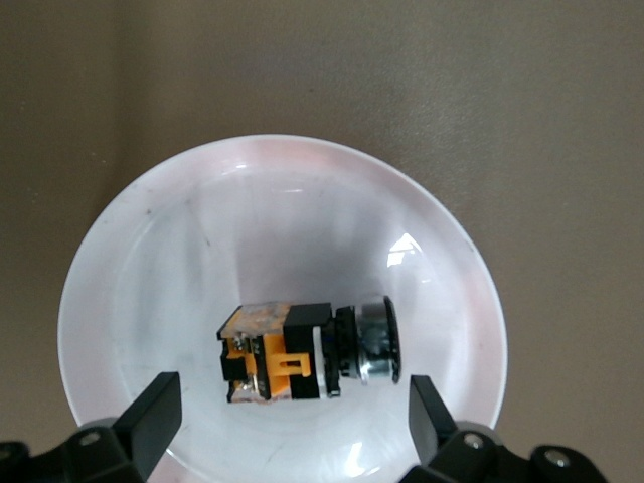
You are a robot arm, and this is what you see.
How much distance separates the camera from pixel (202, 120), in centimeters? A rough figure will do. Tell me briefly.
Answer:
In camera coordinates, pixel (202, 120) has a depth of 16 cm.
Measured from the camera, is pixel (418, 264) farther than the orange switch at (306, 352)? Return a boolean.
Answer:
True
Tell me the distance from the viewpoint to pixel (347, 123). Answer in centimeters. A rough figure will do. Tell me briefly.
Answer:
Pixel (347, 123) has a depth from the camera of 16 cm.
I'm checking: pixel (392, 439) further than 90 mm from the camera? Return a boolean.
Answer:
True
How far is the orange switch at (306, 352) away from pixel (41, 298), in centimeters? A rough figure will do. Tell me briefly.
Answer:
The estimated distance from pixel (41, 298) to the orange switch at (306, 352) is 14 cm.
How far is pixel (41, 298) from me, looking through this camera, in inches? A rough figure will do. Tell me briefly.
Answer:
The estimated depth of pixel (41, 298) from the camera is 7 in.
